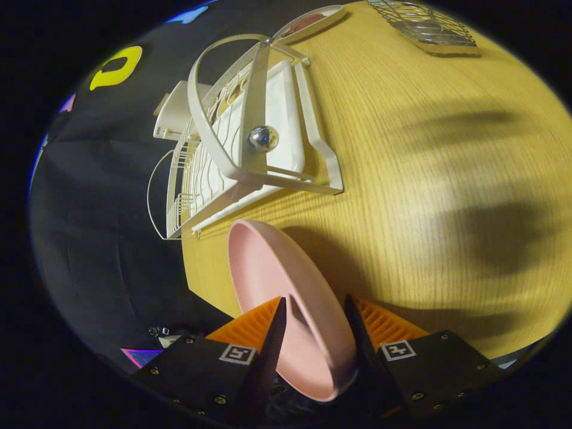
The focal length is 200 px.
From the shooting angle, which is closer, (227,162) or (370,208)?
(227,162)

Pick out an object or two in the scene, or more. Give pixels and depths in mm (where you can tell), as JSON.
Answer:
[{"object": "light wood-grain tabletop", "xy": [435, 196], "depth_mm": 95}, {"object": "shallow white dish", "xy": [310, 22]}, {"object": "white plastic-and-wire dish rack", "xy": [251, 149]}, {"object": "wire mesh basket", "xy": [426, 27]}, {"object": "round pale-pink plastic plate", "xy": [280, 292]}, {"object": "small white box", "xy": [174, 110], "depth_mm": 370}]

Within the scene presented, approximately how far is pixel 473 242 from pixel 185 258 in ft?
2.214

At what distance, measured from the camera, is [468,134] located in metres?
0.072

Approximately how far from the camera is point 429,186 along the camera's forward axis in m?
0.098

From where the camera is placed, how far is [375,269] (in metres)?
0.126

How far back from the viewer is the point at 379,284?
0.122 m

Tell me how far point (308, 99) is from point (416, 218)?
0.158 m

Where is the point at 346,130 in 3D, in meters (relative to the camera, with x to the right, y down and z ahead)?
(0.049, -0.084, 0.148)

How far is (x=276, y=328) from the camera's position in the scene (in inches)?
3.91

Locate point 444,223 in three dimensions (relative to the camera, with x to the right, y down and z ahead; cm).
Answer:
(9.5, 0.5, 9.0)

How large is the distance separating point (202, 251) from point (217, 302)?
0.130 meters

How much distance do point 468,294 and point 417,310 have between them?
40 millimetres

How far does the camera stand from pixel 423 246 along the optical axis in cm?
10.0

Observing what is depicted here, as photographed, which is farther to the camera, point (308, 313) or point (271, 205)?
point (271, 205)

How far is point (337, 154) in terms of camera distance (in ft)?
0.509

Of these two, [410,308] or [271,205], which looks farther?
[271,205]

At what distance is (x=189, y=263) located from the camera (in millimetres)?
519
